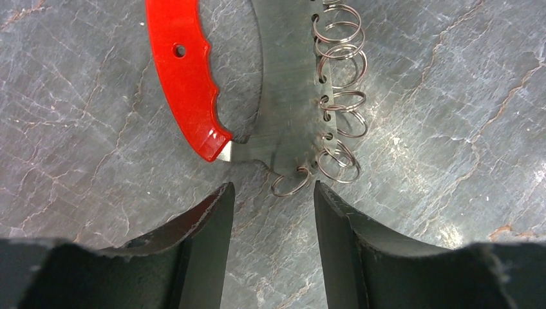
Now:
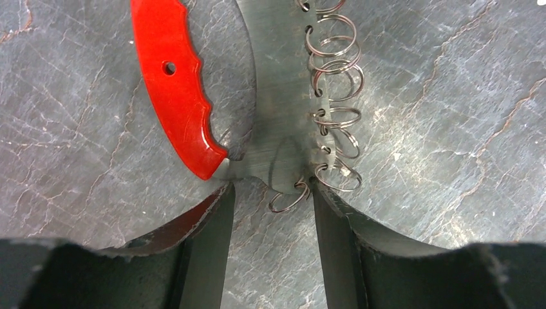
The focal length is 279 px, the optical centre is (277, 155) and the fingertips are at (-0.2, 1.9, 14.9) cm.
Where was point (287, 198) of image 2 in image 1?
[289, 181]
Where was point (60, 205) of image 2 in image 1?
[65, 184]
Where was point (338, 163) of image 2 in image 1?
[340, 148]
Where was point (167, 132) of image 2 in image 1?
[174, 113]
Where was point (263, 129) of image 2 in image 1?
[268, 113]
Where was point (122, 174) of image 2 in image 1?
[128, 154]
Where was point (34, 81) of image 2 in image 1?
[44, 60]
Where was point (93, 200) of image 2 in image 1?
[98, 180]
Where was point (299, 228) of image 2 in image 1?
[300, 210]
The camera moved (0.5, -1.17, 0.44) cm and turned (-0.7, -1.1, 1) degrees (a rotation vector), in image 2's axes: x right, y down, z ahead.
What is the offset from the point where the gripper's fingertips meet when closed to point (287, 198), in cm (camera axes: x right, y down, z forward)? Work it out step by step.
In image 1: (289, 181)
Lens distortion: small
Without the rotation = (289, 181) rotated by (0.7, 1.1, -1) degrees = (295, 177)
Shift in y = 177 − 198 = -21 px
Pixels from centre = 177 − 155 = 22 px
Depth = (focal length × move down − pixels from centre × move ahead) / shift = (279 × (-1.17) − 22 × 0.44) / (-21) = (-326.43 − 9.68) / (-21) = -336.11 / (-21) = 16.0 cm
Right of the camera = (x − centre x) × depth / focal length = (287 − 277) × 16.0 / 279 = 0.6 cm
Down from the camera = (y − centre y) × depth / focal length = (198 − 155) × 16.0 / 279 = 2.5 cm
From the fingertips = (right, down, depth) − fingertips = (0.6, 2.5, 16.0) − (-0.2, 1.9, 14.9) = (0.8, 0.6, 1.1) cm
Between the fingers? maybe
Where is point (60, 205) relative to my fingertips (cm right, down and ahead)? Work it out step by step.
In image 1: (65, 184)
Lens distortion: small
Without the rotation = (65, 184) rotated by (0.7, 1.1, -1) degrees = (74, 184)
Shift in y = 184 − 205 = -21 px
Pixels from centre = 184 − 155 = 29 px
Depth = (focal length × move down − pixels from centre × move ahead) / shift = (279 × (-1.17) − 29 × 0.44) / (-21) = (-326.43 − 12.76) / (-21) = -339.19 / (-21) = 16.2 cm
Right of the camera ≈ -12.8 cm
Down from the camera ≈ 2.9 cm
From the fingertips = (right, down, depth) − fingertips = (-12.8, 2.9, 16.2) − (-0.2, 1.9, 14.9) = (-12.6, 1.0, 1.3) cm
Between the fingers? no
